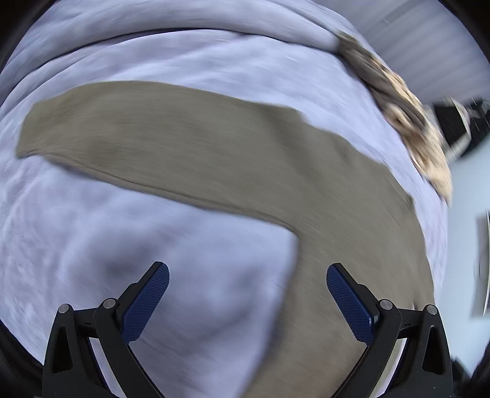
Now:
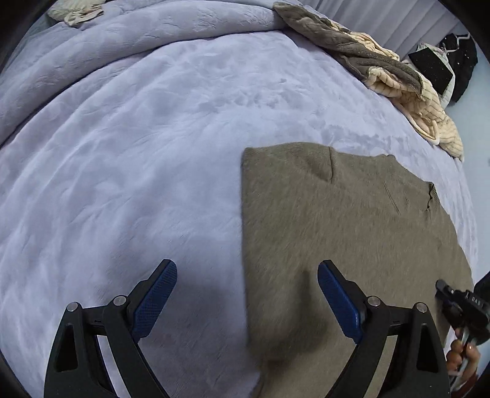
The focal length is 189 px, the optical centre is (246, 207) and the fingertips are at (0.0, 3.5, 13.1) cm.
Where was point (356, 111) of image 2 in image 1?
[373, 132]
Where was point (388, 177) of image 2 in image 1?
[380, 175]
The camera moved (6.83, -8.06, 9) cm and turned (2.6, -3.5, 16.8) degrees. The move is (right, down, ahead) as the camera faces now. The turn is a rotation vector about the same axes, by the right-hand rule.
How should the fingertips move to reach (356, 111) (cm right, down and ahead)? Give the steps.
In image 1: (373, 132)
Lens distortion: too large to triangulate
Depth ≈ 22.1 cm
Right of the camera ≈ 16.4 cm
Down from the camera ≈ -14.4 cm
From the fingertips = (right, down, depth) − fingertips = (16.4, -14.4, 22.1) − (0.0, 3.5, 13.1) = (16.4, -17.9, 9.0) cm
Would the fingertips close on that exact spot? no
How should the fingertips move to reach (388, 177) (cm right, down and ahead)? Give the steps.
In image 1: (380, 175)
Lens distortion: too large to triangulate
Depth ≈ 18.3 cm
Right of the camera ≈ 17.6 cm
Down from the camera ≈ -3.8 cm
From the fingertips = (right, down, depth) − fingertips = (17.6, -3.8, 18.3) − (0.0, 3.5, 13.1) = (17.6, -7.3, 5.2) cm
Would the fingertips close on that exact spot? no
